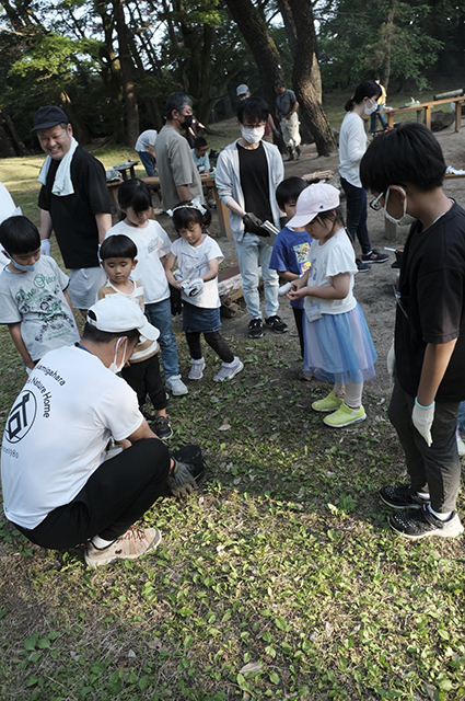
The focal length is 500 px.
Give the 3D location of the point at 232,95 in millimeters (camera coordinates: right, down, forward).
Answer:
(0, -15129, 29453)

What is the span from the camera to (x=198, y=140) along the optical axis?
9.70 metres

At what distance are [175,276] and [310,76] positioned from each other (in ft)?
29.2

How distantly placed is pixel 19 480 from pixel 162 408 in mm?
1425

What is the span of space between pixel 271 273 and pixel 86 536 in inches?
114

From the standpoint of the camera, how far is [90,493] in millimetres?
2242

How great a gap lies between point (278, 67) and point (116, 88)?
1268 centimetres

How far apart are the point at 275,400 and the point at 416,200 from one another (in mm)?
2198

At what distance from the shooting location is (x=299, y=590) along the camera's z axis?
2.26 m

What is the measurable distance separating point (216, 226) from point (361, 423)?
615cm

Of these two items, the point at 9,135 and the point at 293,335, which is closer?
the point at 293,335

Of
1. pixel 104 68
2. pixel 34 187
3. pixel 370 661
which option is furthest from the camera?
pixel 104 68

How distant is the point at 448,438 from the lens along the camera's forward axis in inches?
82.4

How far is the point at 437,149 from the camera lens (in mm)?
1628

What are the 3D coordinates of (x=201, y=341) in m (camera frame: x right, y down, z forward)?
(-0.30, -0.09, 4.78)

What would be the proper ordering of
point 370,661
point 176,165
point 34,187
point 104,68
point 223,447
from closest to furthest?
point 370,661
point 223,447
point 176,165
point 34,187
point 104,68

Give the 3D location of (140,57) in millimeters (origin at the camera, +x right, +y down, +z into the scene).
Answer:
(-4089, -13020, 22031)

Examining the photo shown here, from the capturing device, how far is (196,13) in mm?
17641

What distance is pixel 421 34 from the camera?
2480cm

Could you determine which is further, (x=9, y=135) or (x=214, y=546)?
(x=9, y=135)

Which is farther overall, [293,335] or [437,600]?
[293,335]

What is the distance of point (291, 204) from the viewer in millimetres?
3662

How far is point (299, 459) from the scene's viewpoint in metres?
3.08
